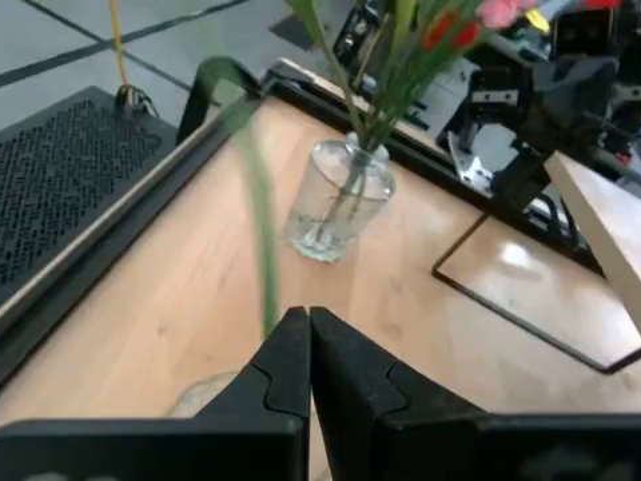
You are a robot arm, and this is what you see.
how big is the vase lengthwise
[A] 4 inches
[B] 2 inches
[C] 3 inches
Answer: [A] 4 inches
